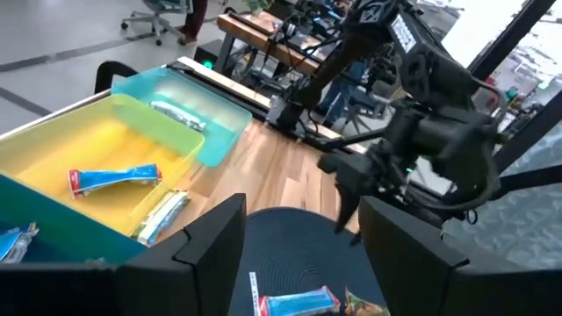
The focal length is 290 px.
**How far away along the pointing direction is the blue wrapper at <86, 181> from the gripper fingertips? No need to be exact.**
277 millimetres forward.

**how far left-right is the blue wrapper at <86, 181> relative to the hand
No need to be exact.**
My estimate is 296 millimetres left.

